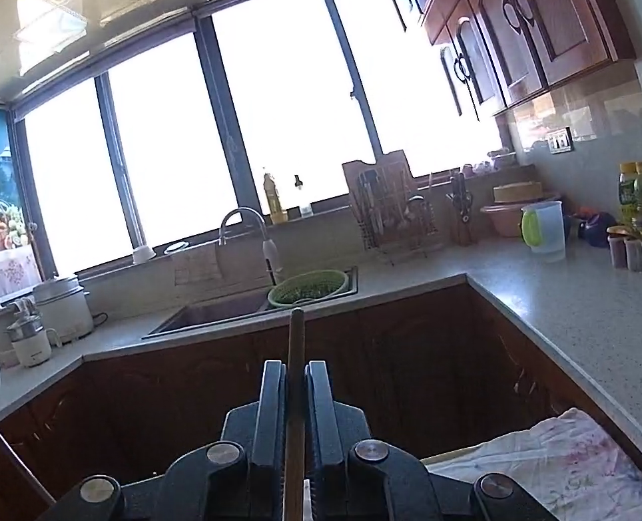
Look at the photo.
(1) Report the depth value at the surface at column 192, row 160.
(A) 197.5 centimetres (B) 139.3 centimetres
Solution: A
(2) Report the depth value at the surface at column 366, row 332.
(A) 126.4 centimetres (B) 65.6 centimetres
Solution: A
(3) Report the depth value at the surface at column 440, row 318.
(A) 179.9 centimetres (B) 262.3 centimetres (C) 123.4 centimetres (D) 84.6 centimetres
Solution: C
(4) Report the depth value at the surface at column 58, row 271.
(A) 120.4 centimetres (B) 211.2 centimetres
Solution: B
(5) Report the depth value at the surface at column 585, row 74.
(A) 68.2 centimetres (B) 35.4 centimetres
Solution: A
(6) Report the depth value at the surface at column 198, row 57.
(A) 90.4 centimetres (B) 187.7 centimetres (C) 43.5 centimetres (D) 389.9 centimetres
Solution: B
